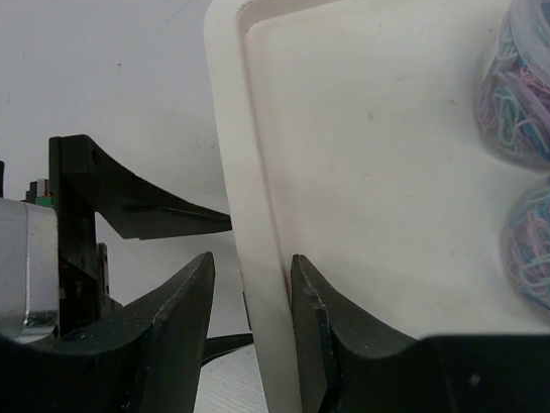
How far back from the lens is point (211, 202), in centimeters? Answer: Around 41.0 centimeters
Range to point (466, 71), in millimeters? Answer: Around 160 millimeters
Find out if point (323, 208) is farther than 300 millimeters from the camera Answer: No
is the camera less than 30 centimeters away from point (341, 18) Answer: Yes
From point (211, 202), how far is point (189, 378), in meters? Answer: Around 0.313 meters
